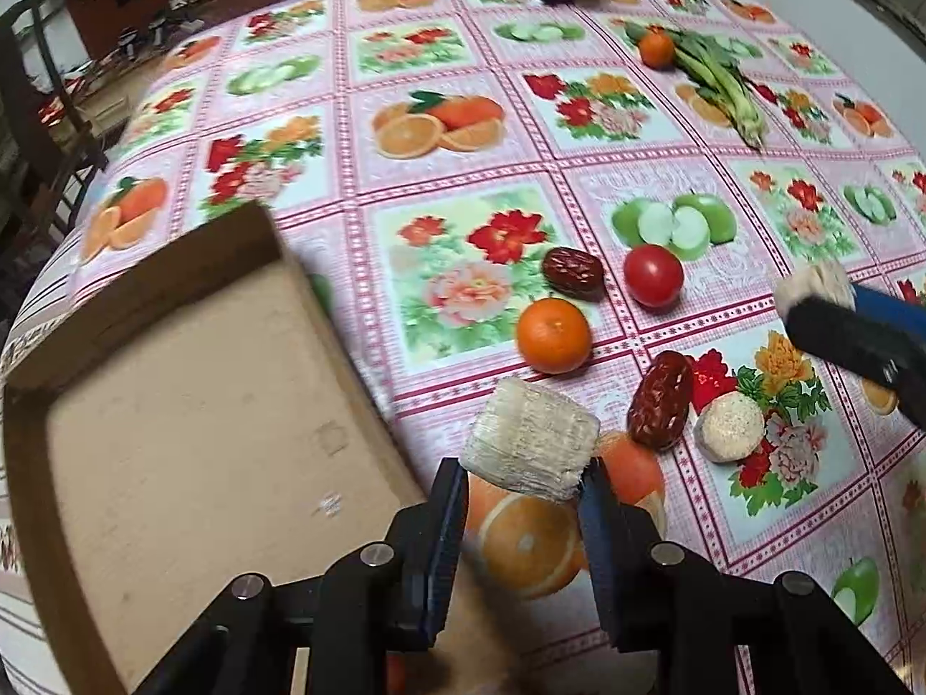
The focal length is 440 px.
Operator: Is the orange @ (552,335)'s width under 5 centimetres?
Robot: Yes
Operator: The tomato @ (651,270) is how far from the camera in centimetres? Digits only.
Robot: 20.4
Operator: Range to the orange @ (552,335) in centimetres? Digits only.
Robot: 18.7
